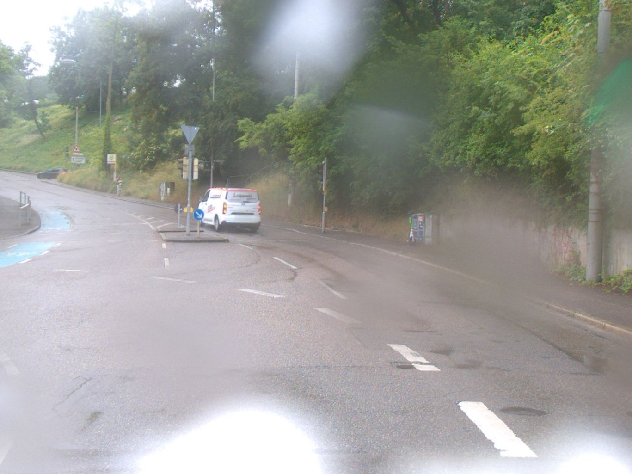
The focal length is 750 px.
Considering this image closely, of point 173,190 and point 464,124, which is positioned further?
point 173,190

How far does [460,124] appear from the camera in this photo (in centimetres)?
2113

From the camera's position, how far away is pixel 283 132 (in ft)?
135

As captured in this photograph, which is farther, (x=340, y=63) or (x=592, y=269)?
(x=340, y=63)

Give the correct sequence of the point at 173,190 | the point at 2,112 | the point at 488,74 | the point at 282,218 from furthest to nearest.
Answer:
the point at 173,190, the point at 282,218, the point at 2,112, the point at 488,74

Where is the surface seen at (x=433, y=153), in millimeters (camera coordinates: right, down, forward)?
(3705, -2522, 23494)

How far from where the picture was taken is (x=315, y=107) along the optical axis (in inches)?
1369

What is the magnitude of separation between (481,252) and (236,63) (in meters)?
40.1

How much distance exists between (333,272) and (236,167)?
122 ft

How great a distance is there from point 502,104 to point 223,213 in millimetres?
17327

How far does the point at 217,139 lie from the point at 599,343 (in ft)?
145

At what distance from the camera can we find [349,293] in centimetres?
1417

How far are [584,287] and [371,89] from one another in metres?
18.1

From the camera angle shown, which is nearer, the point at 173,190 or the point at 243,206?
the point at 243,206

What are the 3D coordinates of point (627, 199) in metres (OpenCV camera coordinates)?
(6.35, -0.73, 15.14)

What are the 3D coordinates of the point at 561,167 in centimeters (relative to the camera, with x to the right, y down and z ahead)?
(603, -163, 1829)

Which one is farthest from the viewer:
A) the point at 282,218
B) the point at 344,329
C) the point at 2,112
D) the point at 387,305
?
the point at 282,218

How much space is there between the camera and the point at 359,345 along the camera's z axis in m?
8.87

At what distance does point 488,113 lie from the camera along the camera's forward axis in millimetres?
20237

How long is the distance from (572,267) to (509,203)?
432 cm

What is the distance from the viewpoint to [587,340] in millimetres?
9813

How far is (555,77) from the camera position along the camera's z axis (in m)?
17.8

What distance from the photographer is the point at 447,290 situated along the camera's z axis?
606 inches
